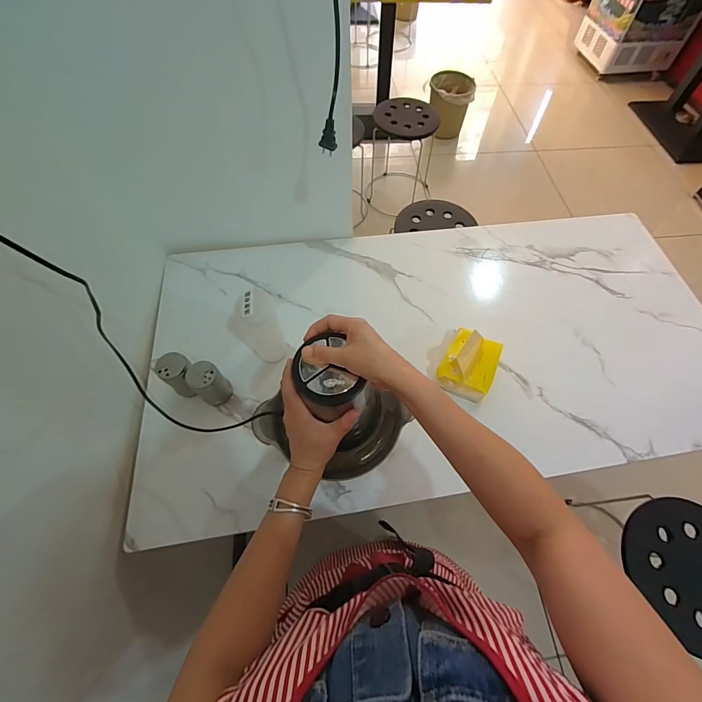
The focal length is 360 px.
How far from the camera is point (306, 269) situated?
0.819 m

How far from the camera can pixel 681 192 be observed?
1.835 metres

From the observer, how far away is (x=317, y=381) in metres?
0.388

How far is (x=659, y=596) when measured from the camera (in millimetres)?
765

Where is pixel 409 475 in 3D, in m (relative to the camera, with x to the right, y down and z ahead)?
(0.104, 0.209, 0.617)

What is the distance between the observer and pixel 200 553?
0.603m

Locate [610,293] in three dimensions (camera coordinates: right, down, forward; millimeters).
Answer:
(594, -133, 771)

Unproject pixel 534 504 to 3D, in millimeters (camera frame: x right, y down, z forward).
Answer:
(163, 134, 315)

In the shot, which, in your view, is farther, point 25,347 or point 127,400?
point 127,400

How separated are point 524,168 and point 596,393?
1831mm

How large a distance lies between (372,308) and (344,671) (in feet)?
1.951

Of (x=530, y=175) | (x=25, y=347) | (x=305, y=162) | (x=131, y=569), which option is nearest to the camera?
(x=25, y=347)

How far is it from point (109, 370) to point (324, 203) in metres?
0.497

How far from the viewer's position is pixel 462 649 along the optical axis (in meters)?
0.245

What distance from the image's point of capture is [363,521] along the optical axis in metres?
1.115

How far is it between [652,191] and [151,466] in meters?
2.679

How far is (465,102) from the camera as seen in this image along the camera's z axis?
1.896 m

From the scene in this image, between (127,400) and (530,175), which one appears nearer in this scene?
(127,400)

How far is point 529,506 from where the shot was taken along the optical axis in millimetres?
318

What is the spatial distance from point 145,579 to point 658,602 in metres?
1.012

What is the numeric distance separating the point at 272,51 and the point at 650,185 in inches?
93.66

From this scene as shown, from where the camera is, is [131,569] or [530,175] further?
[530,175]

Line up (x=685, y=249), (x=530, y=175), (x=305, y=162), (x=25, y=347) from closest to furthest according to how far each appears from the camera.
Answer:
(x=25, y=347), (x=305, y=162), (x=685, y=249), (x=530, y=175)
